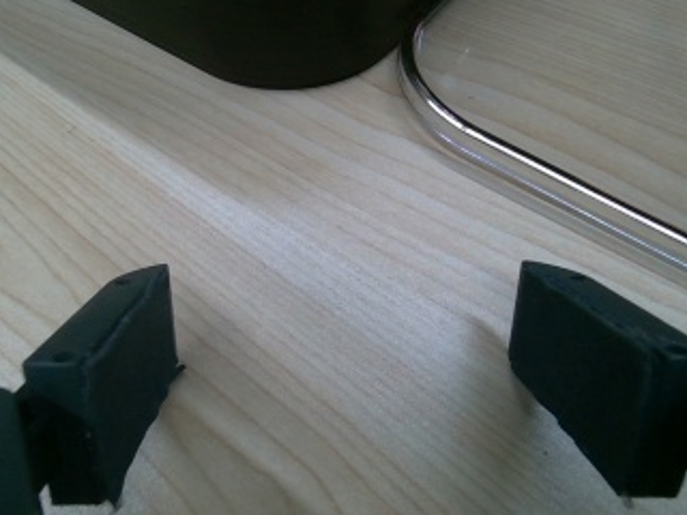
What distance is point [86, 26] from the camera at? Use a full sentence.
From the lens, point [86, 26] is about 15.4 cm away.
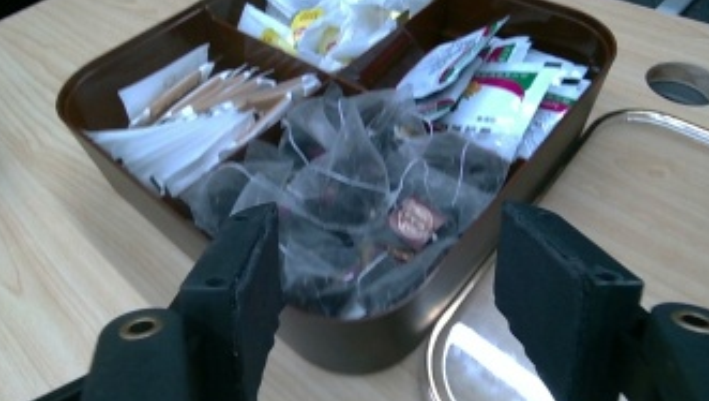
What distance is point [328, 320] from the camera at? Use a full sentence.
From the lens, point [328, 320] is about 17.6 cm away.
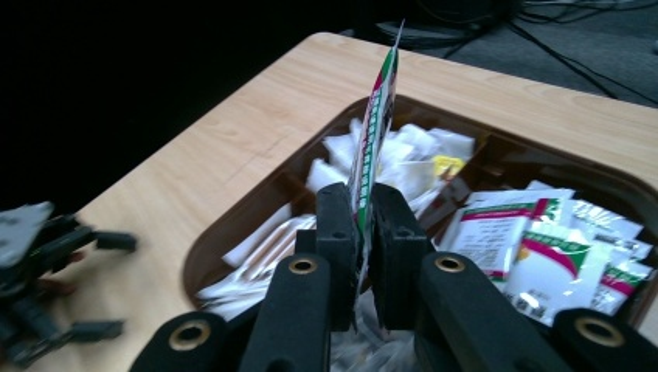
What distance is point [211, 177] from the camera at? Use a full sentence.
From the lens, point [211, 177] is about 41.6 cm away.
